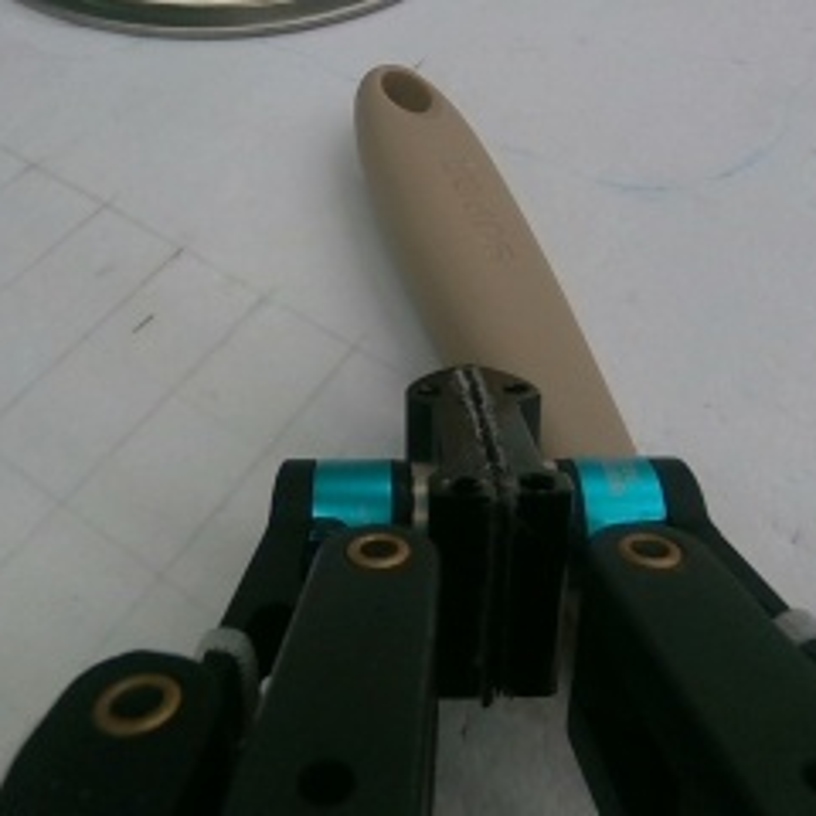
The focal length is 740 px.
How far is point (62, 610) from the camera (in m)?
0.101
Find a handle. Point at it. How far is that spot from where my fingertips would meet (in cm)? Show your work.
Where the fingertips would meet: pixel (449, 450), depth ≈ 11.2 cm
Handle: pixel (470, 205), depth ≈ 10.5 cm
Forward = object depth − fingertip depth = 10.5 − 11.2 = -0.7 cm
Right of the fingertips ≈ 0.3 cm
Down from the fingertips ≈ -3.5 cm
Total distance = √(forward² + right² + down²) = √((-0.7)² + 0.3² + (-3.5)²) = 3.6 cm
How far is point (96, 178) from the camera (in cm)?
14.4
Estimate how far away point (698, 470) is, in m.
0.114
